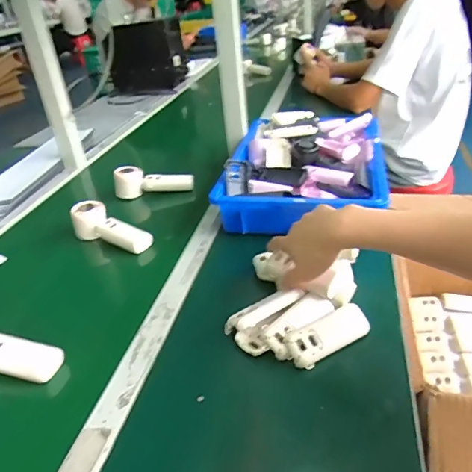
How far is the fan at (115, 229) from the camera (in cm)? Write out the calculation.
Edge pixels: (70, 215), (153, 237)
Actual span ≈ 15.5 cm
Span in pixels = √((153 - 70)² + (237 - 215)²) = 86 px
Focal length ≈ 430 px
Depth = focal length × actual span / span in pixels = 430 × 15.5 / 86 = 77.5 cm
